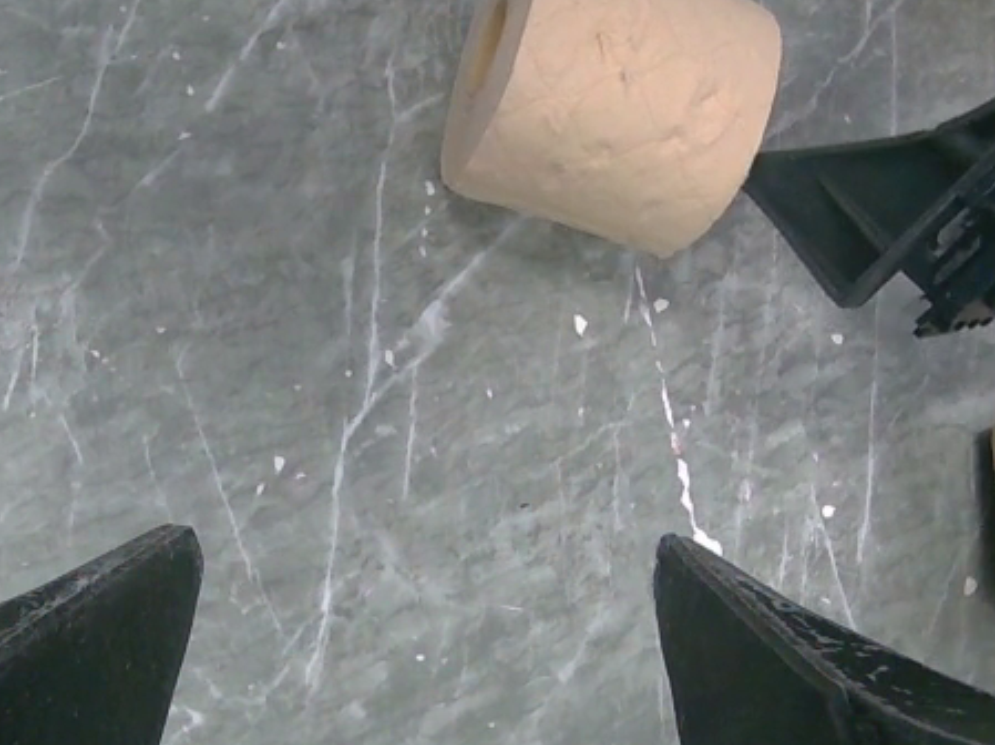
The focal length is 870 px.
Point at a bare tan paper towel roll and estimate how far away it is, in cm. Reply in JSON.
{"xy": [617, 80], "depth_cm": 32.5}
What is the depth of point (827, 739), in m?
0.083
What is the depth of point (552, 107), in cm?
32.3
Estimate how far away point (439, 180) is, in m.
0.400
